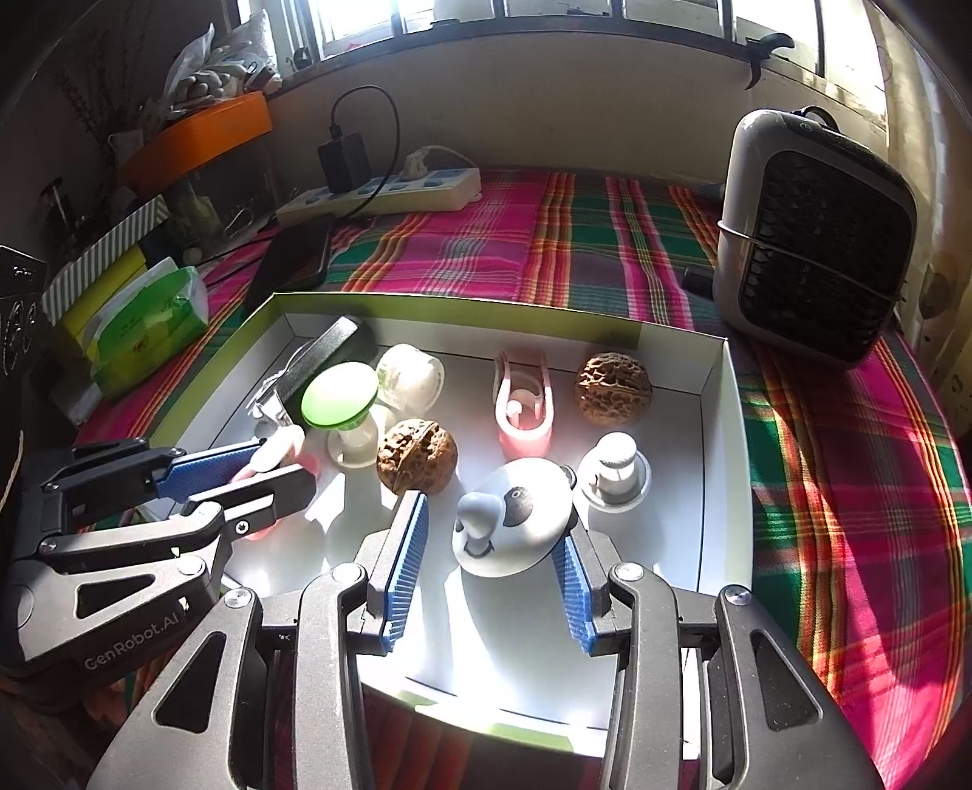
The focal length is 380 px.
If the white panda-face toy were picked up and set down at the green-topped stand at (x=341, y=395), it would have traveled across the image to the left.
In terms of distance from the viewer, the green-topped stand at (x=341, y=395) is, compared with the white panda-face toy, farther.
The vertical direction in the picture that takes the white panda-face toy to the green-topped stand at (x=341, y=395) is up.
